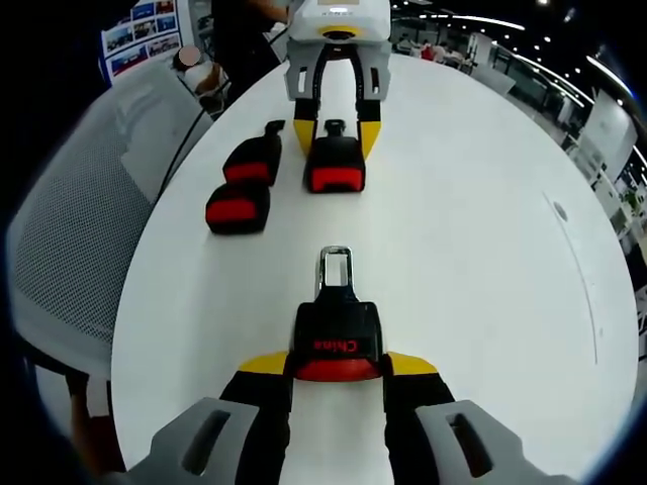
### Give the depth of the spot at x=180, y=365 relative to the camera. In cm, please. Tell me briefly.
The spot at x=180, y=365 has a depth from the camera of 11.6 cm.

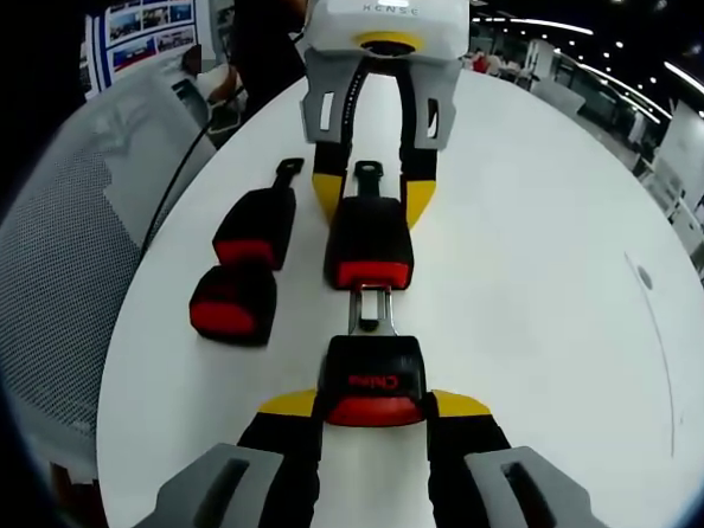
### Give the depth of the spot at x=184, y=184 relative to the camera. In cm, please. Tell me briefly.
The spot at x=184, y=184 has a depth from the camera of 27.2 cm.

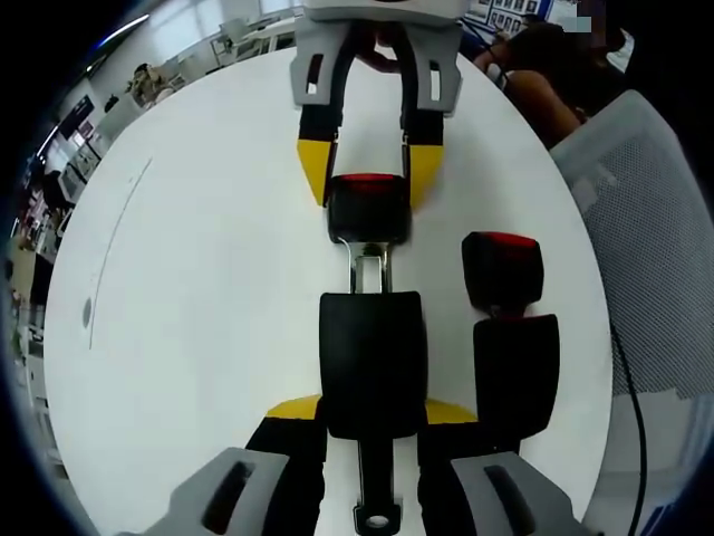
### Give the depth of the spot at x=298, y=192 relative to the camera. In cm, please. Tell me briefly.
The spot at x=298, y=192 has a depth from the camera of 17.2 cm.

